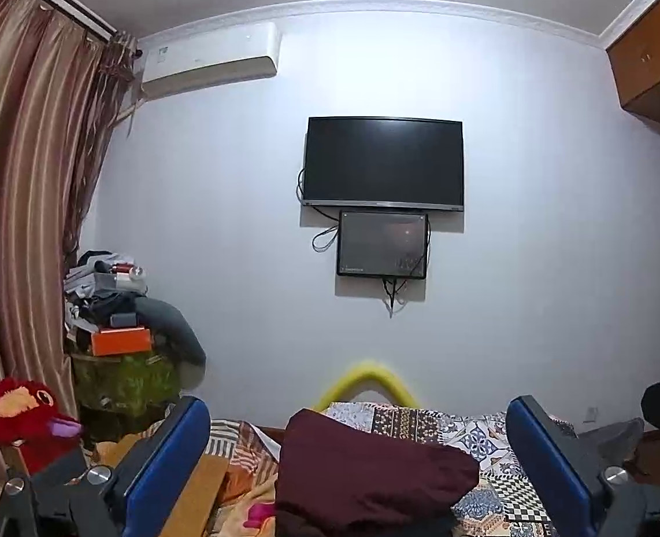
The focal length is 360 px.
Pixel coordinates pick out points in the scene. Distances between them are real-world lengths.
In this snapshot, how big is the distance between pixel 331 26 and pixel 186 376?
2087mm

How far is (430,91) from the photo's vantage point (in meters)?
1.60

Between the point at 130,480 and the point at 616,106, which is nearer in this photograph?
the point at 130,480

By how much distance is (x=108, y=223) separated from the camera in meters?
1.82

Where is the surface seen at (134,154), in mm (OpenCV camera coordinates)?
(-1175, -699, 1818)

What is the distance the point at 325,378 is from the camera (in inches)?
65.04

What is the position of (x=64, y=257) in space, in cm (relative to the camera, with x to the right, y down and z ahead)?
(-146.6, -9.5, 155.2)

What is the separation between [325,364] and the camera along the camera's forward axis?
165.2 cm

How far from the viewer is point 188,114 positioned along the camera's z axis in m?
1.78

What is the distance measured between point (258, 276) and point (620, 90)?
7.724 feet

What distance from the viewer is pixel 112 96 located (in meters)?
1.67

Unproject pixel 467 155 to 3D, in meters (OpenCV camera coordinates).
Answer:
(0.654, -0.562, 1.575)

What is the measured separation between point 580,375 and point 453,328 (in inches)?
31.48

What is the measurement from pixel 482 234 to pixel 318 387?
1.08m

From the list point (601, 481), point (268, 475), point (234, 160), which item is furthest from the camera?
point (234, 160)

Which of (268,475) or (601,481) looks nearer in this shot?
(601,481)

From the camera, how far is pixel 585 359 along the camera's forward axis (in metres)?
1.47

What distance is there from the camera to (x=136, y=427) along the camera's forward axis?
132.9 cm

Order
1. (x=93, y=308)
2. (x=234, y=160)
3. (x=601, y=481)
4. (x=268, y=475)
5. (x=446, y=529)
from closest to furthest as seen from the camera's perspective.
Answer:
(x=601, y=481)
(x=446, y=529)
(x=268, y=475)
(x=93, y=308)
(x=234, y=160)

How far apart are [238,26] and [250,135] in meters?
0.77

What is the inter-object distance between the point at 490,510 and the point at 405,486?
21.3cm

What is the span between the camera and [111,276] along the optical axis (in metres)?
1.47
